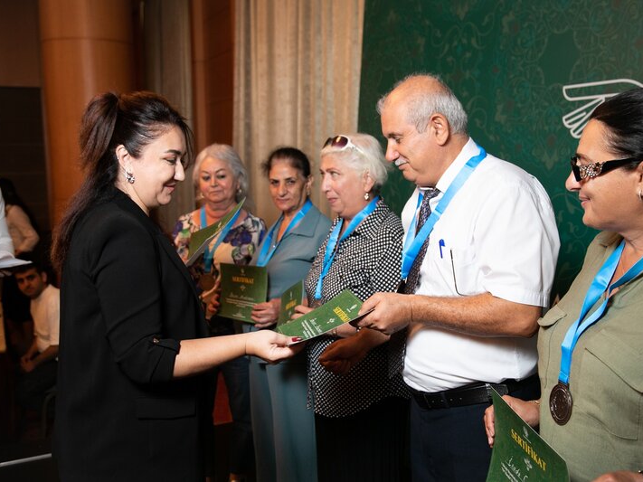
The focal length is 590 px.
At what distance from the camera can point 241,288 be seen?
2777 mm

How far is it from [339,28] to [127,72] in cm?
311

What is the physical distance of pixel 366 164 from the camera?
2.38m

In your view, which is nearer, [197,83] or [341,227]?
[341,227]

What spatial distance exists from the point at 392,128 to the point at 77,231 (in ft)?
3.14

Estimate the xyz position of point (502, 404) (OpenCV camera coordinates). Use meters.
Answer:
(0.37, 0.33, 1.20)

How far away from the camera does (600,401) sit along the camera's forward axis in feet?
3.75

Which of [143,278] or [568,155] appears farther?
[568,155]

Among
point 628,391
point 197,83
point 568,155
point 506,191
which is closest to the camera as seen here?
point 628,391

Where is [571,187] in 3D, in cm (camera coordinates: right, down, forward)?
(55, -12, 130)

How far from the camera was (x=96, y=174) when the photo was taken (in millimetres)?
1571

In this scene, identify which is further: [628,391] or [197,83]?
[197,83]

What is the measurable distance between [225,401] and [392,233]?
3.30 meters

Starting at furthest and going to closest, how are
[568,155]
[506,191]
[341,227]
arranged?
[341,227]
[568,155]
[506,191]

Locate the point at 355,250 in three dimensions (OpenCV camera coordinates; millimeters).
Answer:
(130, 38, 2231)

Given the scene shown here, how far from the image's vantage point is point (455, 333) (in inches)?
67.2

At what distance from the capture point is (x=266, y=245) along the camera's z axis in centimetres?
296

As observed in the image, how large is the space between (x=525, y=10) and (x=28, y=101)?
8430 mm

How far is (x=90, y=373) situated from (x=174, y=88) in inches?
265

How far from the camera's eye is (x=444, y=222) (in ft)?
5.68

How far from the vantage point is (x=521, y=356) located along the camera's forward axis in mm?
1696

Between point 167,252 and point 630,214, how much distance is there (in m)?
1.08

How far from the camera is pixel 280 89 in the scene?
4644 mm
